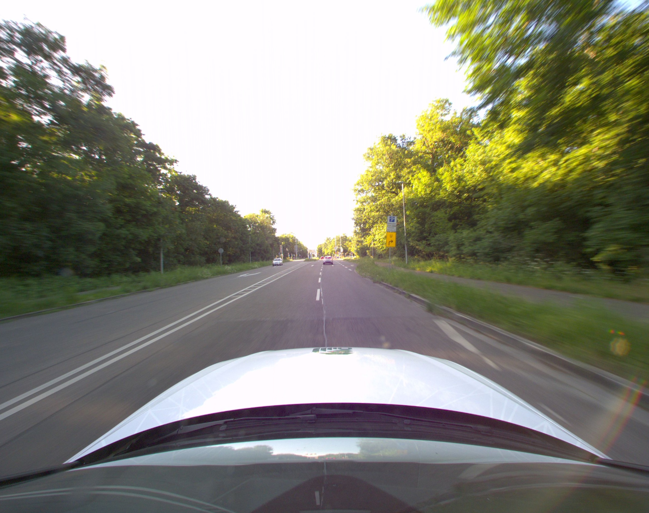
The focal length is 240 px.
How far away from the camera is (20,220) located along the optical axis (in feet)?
43.4

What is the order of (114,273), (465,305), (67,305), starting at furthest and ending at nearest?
(114,273), (67,305), (465,305)

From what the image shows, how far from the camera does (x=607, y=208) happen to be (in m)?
7.81

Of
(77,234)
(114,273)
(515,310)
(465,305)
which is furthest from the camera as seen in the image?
(114,273)

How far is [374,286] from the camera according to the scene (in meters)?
12.2

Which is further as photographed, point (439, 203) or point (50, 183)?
point (439, 203)

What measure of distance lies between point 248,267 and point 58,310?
29.2 metres

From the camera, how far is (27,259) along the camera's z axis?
14.0m

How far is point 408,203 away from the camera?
80.7 ft

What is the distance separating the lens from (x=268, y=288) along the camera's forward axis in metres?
11.7

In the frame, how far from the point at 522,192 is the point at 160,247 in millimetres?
29221

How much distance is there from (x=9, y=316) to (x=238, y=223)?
156 ft

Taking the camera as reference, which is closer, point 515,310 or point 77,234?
point 515,310

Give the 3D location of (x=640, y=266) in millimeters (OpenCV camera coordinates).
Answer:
(9241, 328, 7201)

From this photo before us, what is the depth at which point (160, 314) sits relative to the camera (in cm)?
677

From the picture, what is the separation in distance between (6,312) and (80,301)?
2.34 m

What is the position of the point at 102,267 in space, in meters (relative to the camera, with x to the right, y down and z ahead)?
(-16.64, 0.87, 17.80)

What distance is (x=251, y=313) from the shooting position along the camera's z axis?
647cm

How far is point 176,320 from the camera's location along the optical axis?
583cm

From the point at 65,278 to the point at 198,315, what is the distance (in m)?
15.2

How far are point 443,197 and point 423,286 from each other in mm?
17187

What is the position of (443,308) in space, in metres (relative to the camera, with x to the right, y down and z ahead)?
(3.03, 1.40, 6.42)

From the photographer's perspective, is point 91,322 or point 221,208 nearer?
point 91,322
